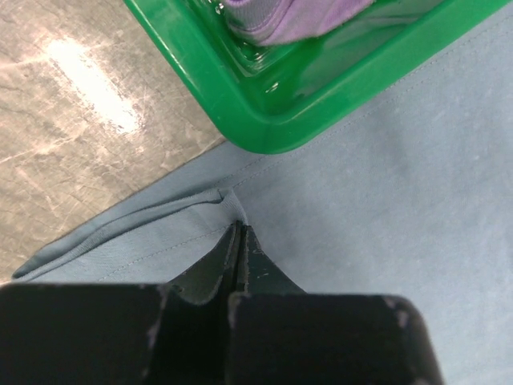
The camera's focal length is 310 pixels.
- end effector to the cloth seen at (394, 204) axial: 1.3 inches
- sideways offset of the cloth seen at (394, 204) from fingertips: right by 3.5 inches
